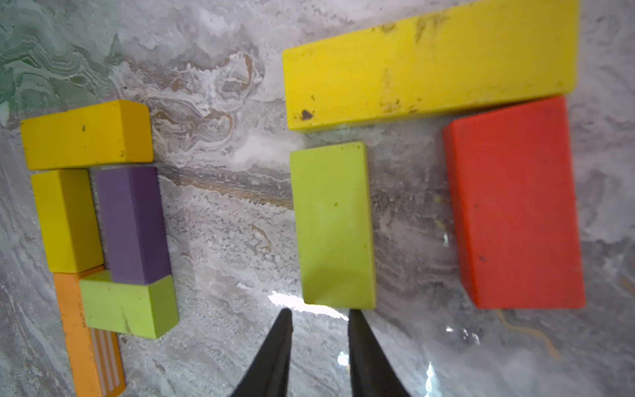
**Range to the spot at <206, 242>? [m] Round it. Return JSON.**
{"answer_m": 0.13}

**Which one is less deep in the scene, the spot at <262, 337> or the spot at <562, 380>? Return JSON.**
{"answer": "spot at <562, 380>"}

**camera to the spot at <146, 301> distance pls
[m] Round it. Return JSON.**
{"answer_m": 0.12}

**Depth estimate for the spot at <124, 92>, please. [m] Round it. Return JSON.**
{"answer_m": 0.13}

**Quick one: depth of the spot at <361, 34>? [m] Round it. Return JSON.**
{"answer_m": 0.08}

